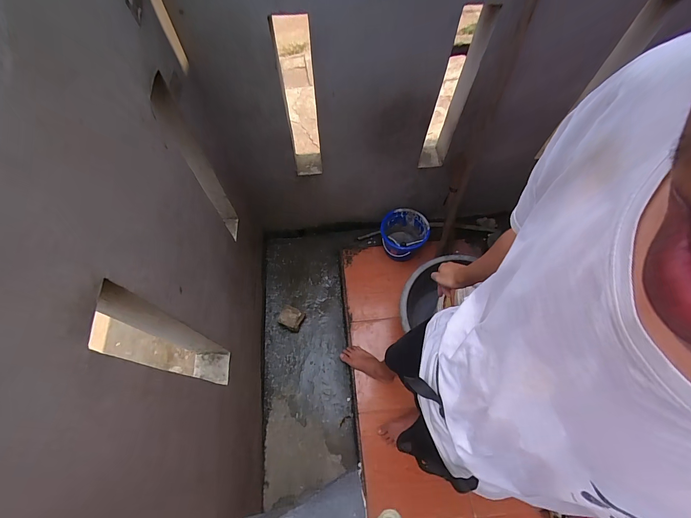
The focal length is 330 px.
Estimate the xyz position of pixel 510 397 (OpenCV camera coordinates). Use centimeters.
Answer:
(17.7, 14.9, 35.4)

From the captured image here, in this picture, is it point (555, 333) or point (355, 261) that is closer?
point (555, 333)

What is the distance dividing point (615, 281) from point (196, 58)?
1.119 m

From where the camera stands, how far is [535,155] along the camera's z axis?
140.1cm

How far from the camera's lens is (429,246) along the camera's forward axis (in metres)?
1.758

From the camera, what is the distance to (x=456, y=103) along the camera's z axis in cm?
116.3

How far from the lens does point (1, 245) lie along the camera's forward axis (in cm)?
35.8

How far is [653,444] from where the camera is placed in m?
0.204

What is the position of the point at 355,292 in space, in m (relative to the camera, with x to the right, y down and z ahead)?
(0.051, 0.173, 1.731)

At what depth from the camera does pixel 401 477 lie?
1.368 metres

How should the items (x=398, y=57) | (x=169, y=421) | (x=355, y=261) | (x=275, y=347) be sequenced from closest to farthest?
(x=169, y=421) < (x=398, y=57) < (x=275, y=347) < (x=355, y=261)

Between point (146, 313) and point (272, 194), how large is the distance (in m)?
0.936

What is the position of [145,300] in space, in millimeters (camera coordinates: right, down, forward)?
(-387, 81, 638)

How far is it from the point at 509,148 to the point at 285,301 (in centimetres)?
124.9

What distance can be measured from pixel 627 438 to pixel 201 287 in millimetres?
929

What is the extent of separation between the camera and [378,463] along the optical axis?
4.575ft

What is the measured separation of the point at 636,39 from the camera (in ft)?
3.226

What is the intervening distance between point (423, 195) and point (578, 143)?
1.426 meters

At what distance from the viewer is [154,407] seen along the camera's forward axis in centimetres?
63.8

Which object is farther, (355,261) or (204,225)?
(355,261)

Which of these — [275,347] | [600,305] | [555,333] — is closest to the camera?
[600,305]

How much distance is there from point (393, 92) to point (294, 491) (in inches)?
62.33

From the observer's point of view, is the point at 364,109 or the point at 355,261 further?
the point at 355,261
